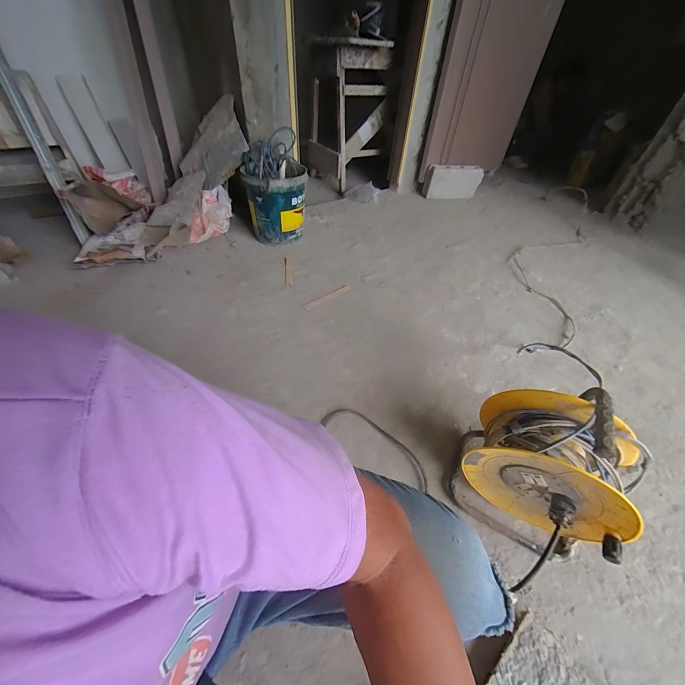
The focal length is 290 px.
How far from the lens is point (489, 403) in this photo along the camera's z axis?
64.6 centimetres

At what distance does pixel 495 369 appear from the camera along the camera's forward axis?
3.246 feet

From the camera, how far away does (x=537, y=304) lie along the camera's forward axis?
1.25 meters

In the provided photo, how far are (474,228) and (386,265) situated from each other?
81.9cm

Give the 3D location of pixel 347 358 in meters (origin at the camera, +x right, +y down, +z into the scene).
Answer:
(0.019, 0.055, 1.003)

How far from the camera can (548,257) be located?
159.4 centimetres

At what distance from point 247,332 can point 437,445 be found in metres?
0.77

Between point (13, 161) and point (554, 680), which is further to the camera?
point (13, 161)

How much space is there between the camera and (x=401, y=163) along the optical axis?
226.7 centimetres

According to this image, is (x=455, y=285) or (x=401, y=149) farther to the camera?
(x=401, y=149)

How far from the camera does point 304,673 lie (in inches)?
19.11

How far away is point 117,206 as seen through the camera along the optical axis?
1518mm

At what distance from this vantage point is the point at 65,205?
136.7 centimetres

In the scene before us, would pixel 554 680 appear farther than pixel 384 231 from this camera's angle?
No

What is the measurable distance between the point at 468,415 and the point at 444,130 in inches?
90.91

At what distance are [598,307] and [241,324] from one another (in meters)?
1.49

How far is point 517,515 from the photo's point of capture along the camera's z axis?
64.9cm

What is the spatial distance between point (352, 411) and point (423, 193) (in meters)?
2.07

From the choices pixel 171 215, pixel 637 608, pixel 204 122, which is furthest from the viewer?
pixel 204 122

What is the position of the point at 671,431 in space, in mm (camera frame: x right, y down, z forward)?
(972, 262, 851)

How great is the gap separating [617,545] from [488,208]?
216.7 centimetres

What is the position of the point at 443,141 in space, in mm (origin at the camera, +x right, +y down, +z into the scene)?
(797, -1578, 2262)

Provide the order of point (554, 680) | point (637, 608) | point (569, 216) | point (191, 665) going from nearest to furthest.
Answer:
1. point (191, 665)
2. point (554, 680)
3. point (637, 608)
4. point (569, 216)
